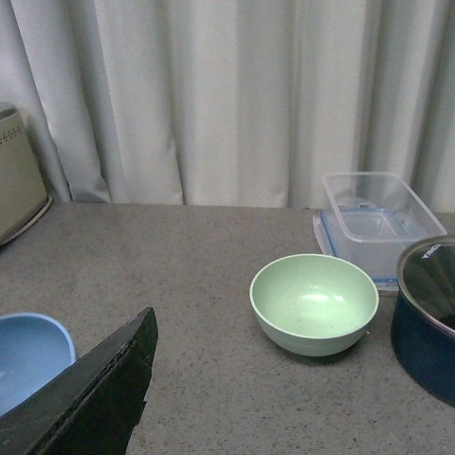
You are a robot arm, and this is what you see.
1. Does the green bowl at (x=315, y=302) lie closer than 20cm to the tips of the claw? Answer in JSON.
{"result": false}
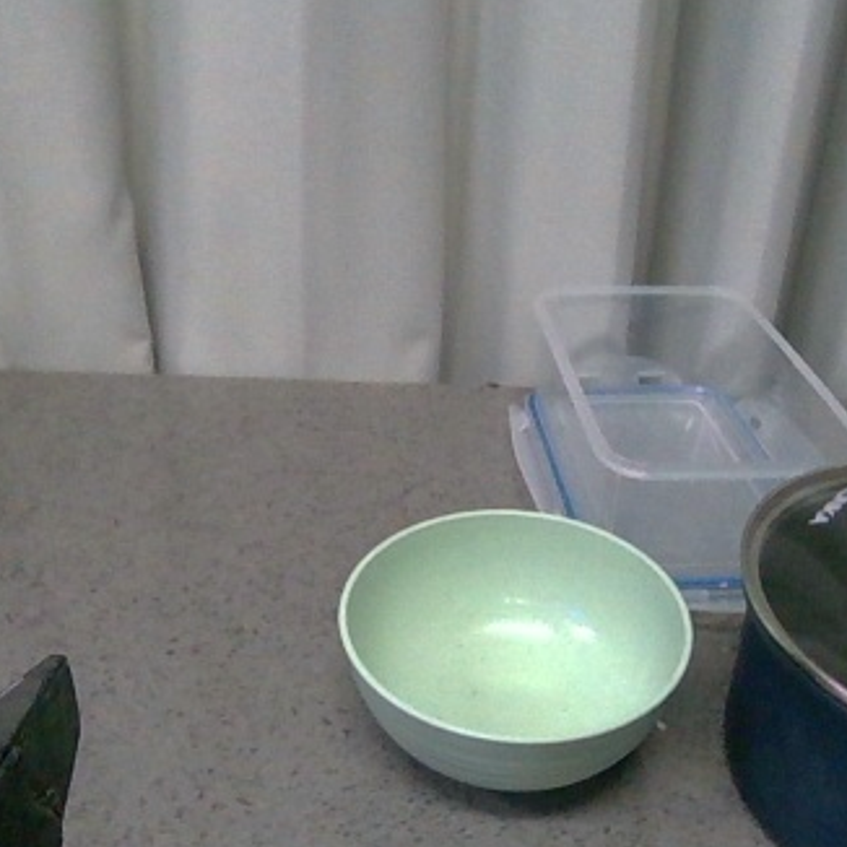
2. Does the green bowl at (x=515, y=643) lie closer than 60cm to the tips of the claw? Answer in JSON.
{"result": true}
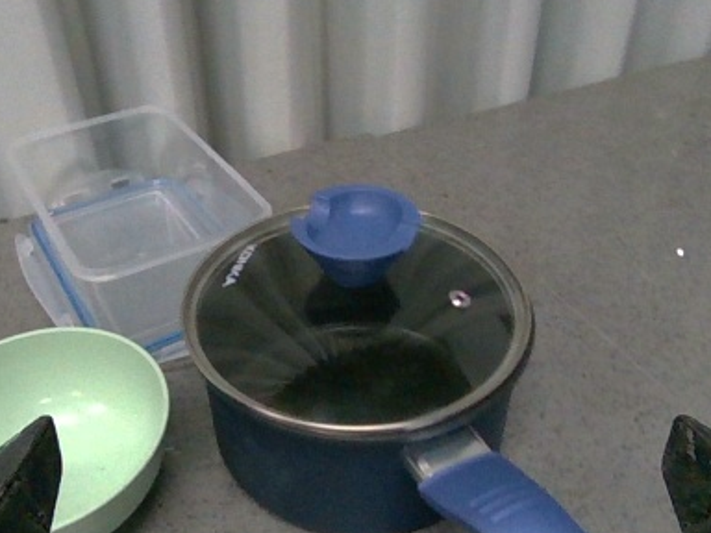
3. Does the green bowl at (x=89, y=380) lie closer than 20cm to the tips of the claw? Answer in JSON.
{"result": false}
